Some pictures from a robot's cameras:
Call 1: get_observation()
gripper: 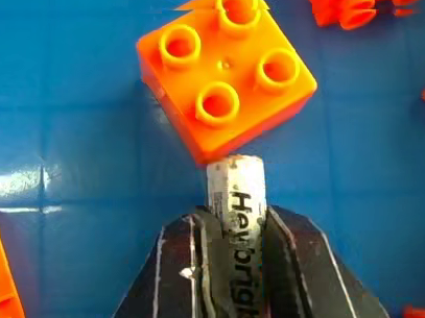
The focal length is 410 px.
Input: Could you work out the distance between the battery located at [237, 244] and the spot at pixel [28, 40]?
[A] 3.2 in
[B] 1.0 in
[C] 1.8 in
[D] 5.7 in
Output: A
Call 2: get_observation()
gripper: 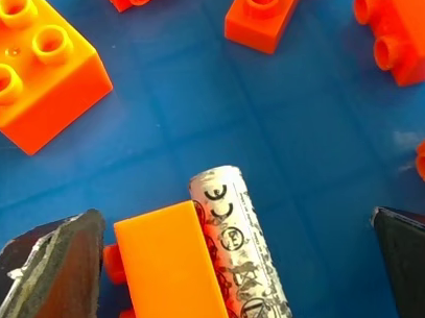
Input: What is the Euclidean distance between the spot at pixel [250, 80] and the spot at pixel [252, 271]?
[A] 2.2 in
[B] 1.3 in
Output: A
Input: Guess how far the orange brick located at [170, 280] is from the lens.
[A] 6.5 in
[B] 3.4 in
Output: B
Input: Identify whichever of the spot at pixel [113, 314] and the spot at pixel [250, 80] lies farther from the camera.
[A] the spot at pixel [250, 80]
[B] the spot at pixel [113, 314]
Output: A
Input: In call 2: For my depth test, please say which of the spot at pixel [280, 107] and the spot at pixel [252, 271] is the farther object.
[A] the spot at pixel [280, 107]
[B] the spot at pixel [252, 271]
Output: A
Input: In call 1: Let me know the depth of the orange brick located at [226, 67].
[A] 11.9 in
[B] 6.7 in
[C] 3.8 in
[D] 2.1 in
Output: C
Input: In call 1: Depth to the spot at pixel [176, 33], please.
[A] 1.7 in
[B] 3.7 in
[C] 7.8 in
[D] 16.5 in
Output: B
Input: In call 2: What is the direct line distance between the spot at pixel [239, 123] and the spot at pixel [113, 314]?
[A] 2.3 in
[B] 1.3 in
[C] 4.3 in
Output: A
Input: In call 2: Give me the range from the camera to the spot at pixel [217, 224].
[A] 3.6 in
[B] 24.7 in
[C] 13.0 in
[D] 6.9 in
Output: A
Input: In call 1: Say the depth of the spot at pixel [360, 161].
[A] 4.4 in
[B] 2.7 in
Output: A
